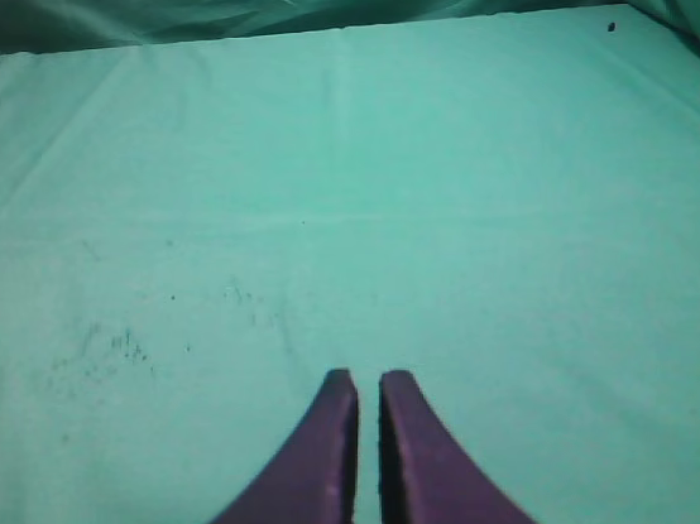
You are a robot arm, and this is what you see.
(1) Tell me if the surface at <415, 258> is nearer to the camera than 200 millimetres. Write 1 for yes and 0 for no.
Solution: 0
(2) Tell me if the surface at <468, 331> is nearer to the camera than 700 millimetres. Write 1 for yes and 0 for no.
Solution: 1
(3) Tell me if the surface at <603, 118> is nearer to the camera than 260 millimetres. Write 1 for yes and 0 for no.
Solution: 0
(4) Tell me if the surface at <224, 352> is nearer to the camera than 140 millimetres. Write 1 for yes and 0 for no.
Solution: 0
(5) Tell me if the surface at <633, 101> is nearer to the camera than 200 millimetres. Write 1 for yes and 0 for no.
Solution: 0
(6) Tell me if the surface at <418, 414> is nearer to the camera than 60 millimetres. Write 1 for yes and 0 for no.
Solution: 0
